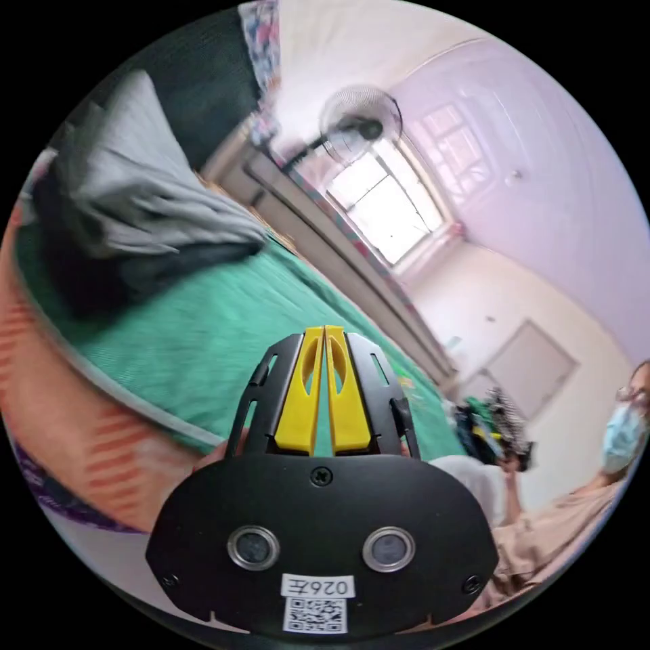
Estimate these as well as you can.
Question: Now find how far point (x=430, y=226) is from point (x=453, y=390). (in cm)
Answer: Approximately 392.6 centimeters

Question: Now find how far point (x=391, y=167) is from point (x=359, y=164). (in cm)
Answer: Approximately 73.6 centimeters

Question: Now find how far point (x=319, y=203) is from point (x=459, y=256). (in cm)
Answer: Approximately 447.8 centimeters

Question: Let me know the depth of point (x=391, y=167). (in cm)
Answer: Approximately 306.9 centimeters

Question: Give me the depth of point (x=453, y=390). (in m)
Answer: Approximately 2.967 meters

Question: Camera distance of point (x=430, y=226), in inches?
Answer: Approximately 158.9 inches

